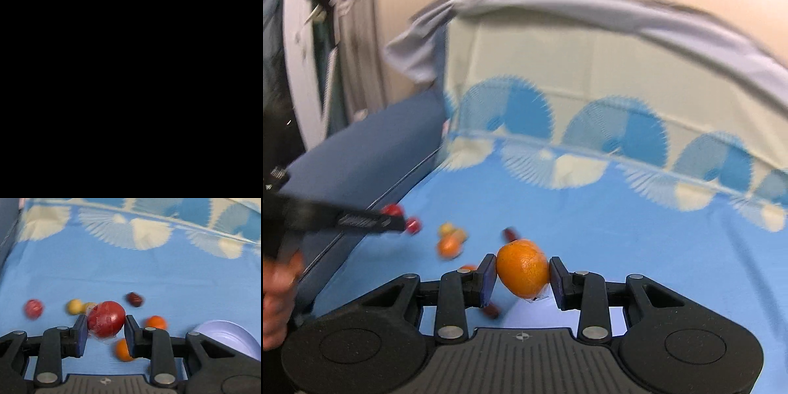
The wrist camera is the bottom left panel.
the blue cloth seen at <193, 279> to the lavender plate seen at <234, 340> dist: 17.8 centimetres
nearer item, the lavender plate seen at <234, 340> vs the blue cloth seen at <193, 279>: The lavender plate
width of the red round fruit seen at <107, 316> in scene: 3.1 centimetres
